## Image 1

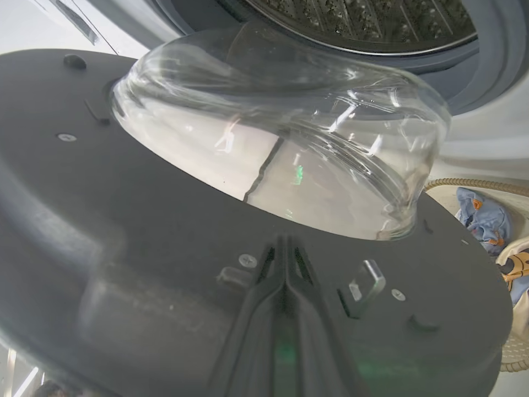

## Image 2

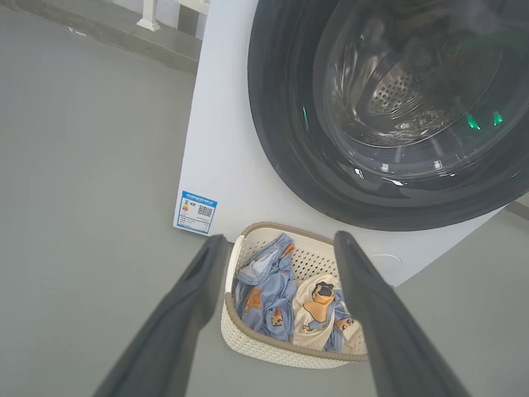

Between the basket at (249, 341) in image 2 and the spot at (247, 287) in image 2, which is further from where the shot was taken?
The spot at (247, 287) in image 2 is farther.
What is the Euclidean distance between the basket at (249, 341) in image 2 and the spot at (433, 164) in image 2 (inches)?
It's about 16.0 inches.
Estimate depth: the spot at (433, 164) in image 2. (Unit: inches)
Somewhere near 17.0 inches.
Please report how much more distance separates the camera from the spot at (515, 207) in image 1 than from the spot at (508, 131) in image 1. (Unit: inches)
It's 5.0 inches deeper.
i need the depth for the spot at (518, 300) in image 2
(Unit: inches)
Estimated at 32.9 inches.
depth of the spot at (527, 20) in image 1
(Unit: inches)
Maybe 4.7 inches.
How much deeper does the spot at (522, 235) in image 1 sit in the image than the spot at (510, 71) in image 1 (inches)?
Around 8.3 inches, I think.
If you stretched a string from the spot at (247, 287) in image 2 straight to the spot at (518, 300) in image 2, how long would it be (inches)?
I get 38.4 inches.
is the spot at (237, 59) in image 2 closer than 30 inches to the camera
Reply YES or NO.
YES.
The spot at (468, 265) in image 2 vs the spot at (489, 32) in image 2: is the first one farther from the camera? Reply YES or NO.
YES.
